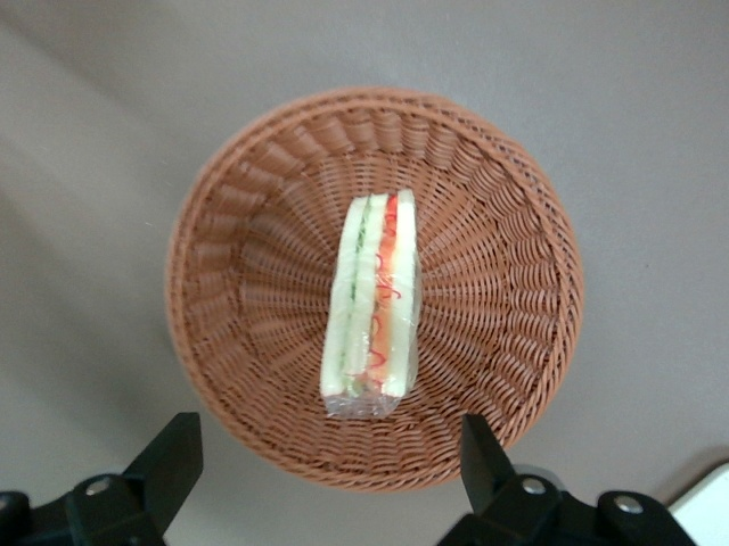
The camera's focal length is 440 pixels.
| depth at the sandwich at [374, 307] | 26cm |
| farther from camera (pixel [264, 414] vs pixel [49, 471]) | pixel [49, 471] |
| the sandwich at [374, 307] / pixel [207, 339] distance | 16cm |
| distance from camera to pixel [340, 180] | 34cm |
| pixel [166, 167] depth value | 36cm |
